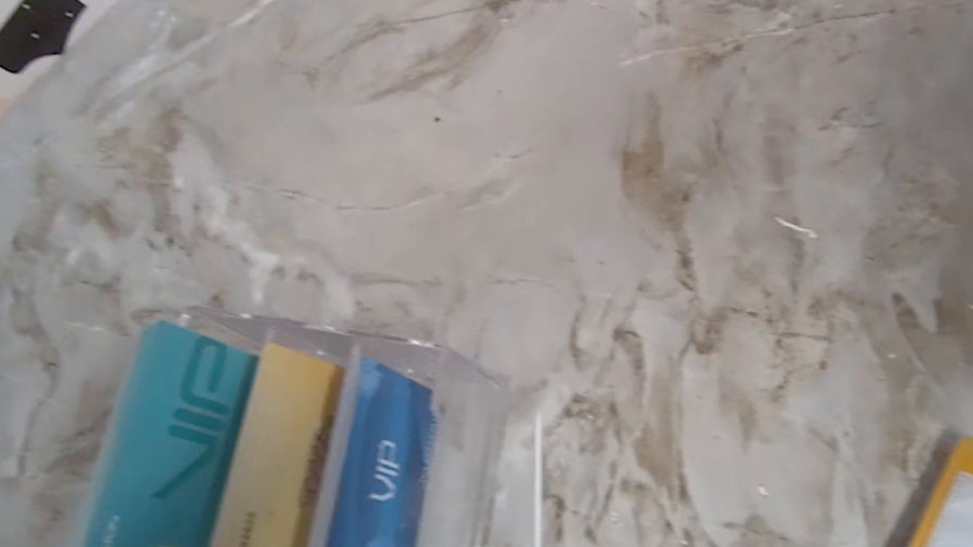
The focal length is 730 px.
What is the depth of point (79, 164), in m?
0.39
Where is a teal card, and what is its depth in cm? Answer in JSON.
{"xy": [165, 465], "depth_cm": 25.5}
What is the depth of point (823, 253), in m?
0.32
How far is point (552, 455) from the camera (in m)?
0.30
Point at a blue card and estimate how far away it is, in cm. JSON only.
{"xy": [374, 497], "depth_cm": 26.9}
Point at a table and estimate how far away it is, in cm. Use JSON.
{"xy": [744, 59], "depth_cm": 36.1}
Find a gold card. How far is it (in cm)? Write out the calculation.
Position in the image: (271, 487)
Edge pixels: (228, 475), (319, 496)
Size in the image = sqrt((319 - 228)^2 + (496 - 475)^2) = 93 px
Physical size: about 3.2 cm
Depth = focal length * physical size / size in the image = 730 * 3.2 / 93 = 25.1 cm
